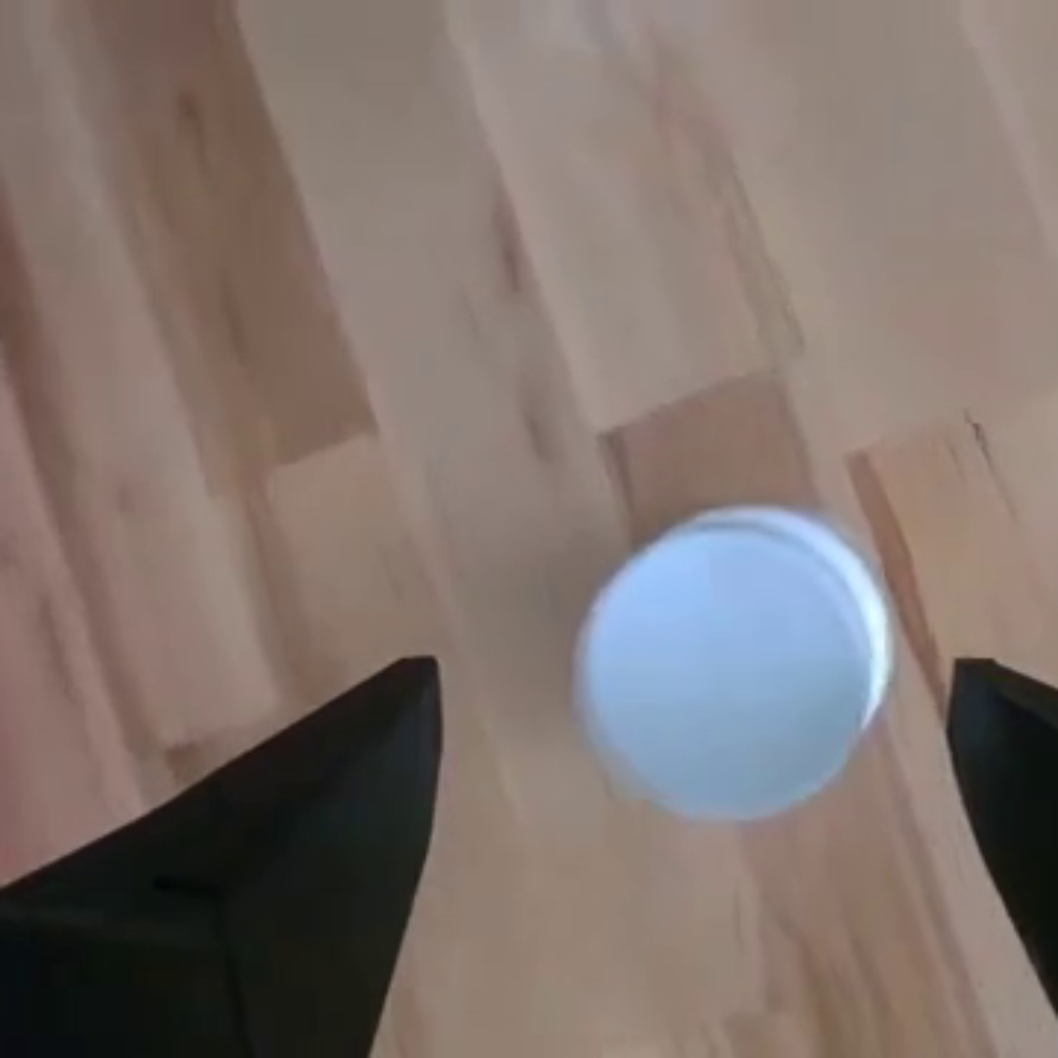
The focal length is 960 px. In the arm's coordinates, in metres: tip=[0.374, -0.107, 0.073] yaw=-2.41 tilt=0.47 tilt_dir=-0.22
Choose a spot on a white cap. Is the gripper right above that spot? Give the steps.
White cap: pixel (733, 662)
Spot straight below the gripper: (722, 684)
Error right in the picture: about 0.002 m
Error up in the picture: about 0.002 m
Picture right, in the arm's axes = (cos(yaw), sin(yaw)) = (cos(-2.41), sin(-2.41)) = (-0.744, -0.668)
Picture up, in the arm's axes = (-sin(yaw), cos(yaw)) = (0.668, -0.744)
Move = error right * picture right + error up * picture up = 0.002 * (-0.744, -0.668) + 0.002 * (0.668, -0.744) = (0.000, -0.003) m
Goal = tip + move = (0.374, -0.107) + (0.000, -0.003) = (0.374, -0.110) m
Distance to move = sqrt(0.000^2 + (-0.003)^2) = 0.003 m
Lined up (within 0.02 m)? 0.003 < 0.02, so yes
